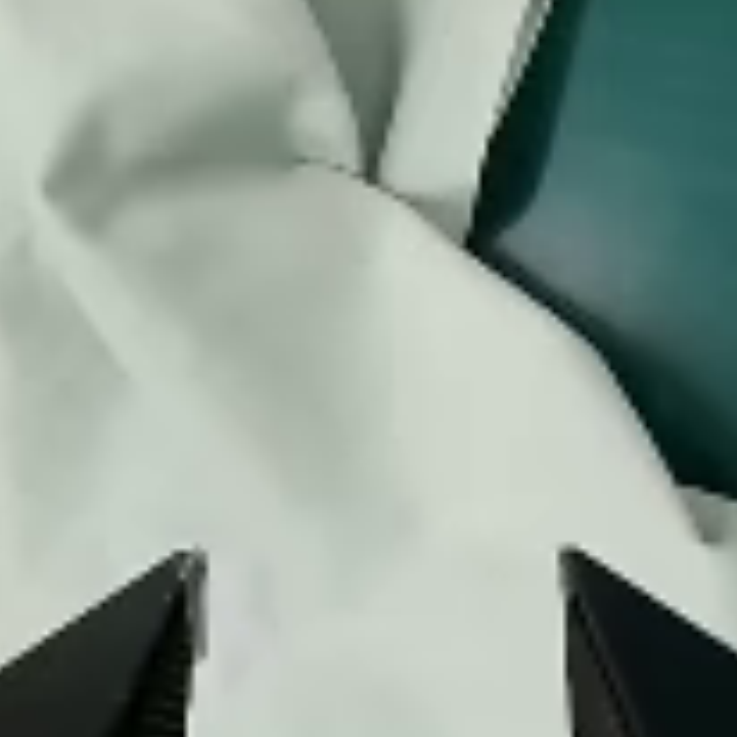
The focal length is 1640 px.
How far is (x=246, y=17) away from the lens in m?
0.446

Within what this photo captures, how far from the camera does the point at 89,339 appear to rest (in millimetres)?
479

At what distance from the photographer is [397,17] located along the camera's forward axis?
0.464 meters

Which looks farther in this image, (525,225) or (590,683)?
(525,225)

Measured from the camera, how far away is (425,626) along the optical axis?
0.432 meters

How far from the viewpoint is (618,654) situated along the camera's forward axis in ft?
0.524

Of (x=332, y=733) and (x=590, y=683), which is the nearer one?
(x=590, y=683)

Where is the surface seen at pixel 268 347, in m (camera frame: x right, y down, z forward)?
(-0.027, -0.006, 0.438)

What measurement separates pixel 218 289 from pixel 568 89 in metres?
0.112

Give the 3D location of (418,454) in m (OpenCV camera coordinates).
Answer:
(0.013, 0.023, 0.434)

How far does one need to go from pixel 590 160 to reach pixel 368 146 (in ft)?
0.203

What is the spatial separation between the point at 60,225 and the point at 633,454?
160 millimetres

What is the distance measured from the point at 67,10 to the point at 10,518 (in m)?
0.151

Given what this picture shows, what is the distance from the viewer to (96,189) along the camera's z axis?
0.437m

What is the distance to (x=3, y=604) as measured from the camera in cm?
50.2

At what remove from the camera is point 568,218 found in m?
0.450

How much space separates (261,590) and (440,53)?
0.156 meters

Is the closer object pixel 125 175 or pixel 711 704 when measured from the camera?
pixel 711 704

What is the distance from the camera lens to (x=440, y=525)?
0.432m

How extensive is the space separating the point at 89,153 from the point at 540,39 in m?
0.129

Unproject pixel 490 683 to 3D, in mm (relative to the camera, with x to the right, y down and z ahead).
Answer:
(31, 81, 423)
